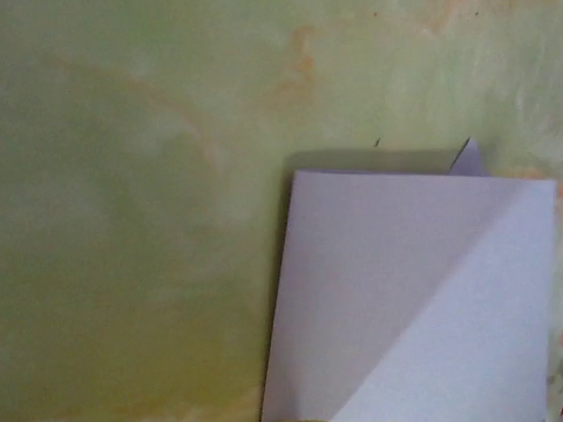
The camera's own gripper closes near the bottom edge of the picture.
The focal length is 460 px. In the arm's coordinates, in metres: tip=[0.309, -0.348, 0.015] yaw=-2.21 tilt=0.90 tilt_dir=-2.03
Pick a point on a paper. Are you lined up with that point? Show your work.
Paper: at (412, 318)
Where the gripper would land if lowered straight down: (302, 415)
Offset right in the image ~ 0.030 m
Offset up in the image ~ 0.013 m
Image right, in the arm's axes = (cos(yaw), sin(yaw)) = (cos(-2.21), sin(-2.21)) = (-0.597, -0.803)
Image up, in the arm's axes = (-sin(yaw), cos(yaw)) = (0.803, -0.597)
Move = offset right * image right + offset up * image up = 0.030 * (-0.597, -0.803) + 0.013 * (0.803, -0.597) = (-0.007, -0.032) m
Goal = tip + move = (0.309, -0.348) + (-0.007, -0.032) = (0.302, -0.380) m
Length of the move = sqrt((-0.007)**2 + (-0.032)**2) = 0.033 m
Lined up (within 0.02 m)? 0.033 >= 0.02, so no
